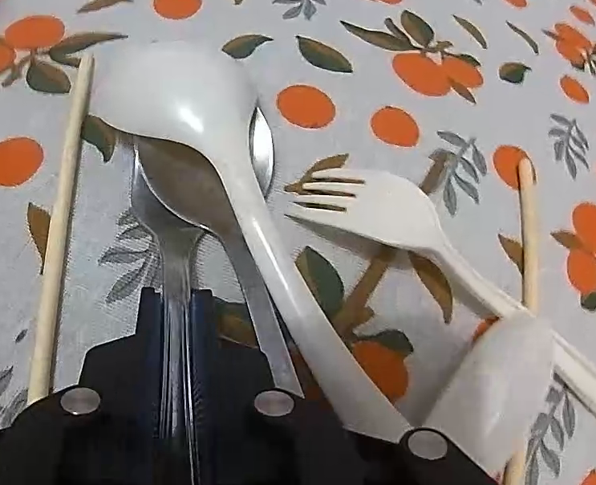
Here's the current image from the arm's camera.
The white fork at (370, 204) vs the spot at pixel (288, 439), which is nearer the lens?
the spot at pixel (288, 439)
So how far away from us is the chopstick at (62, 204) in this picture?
approximately 141 millimetres
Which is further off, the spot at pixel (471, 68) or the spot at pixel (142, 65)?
the spot at pixel (471, 68)
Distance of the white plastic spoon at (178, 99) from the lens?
approximately 147 millimetres
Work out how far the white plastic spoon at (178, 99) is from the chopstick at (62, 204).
approximately 50 millimetres
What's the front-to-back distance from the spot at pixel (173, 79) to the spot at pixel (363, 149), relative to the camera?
approximately 23 millimetres
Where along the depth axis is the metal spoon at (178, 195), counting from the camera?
approximately 144 millimetres
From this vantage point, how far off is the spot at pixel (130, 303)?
approximately 132 millimetres
